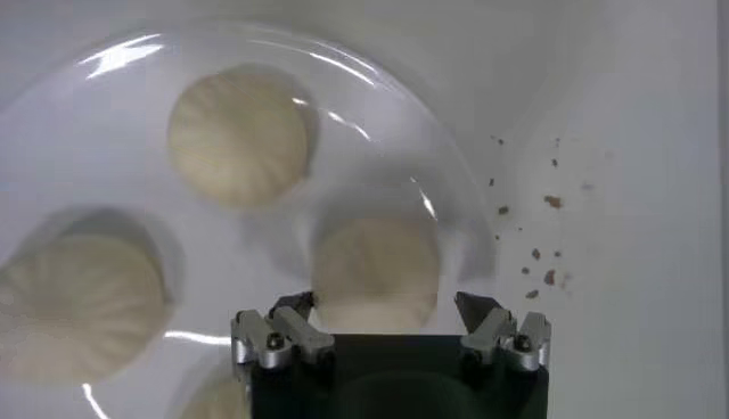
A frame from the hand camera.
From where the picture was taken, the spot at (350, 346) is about 0.16 m away.
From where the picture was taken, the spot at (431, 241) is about 0.26 m away.
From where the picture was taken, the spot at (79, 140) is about 0.22 m away.
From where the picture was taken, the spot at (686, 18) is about 0.32 m away.
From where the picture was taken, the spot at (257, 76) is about 0.23 m away.
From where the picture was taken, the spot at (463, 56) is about 0.28 m away.
